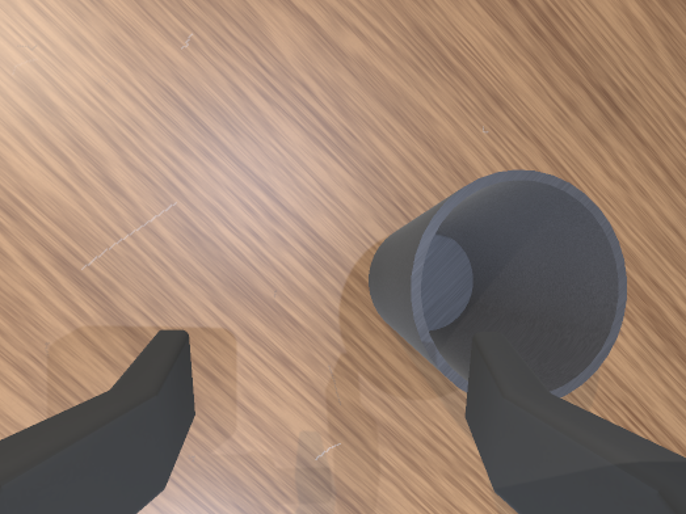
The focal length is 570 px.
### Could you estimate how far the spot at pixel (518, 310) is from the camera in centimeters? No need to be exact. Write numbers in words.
Twenty-one centimetres

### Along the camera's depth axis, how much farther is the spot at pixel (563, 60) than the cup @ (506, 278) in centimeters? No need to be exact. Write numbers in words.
Four centimetres

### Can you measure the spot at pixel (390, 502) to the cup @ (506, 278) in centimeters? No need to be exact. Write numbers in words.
Eleven centimetres

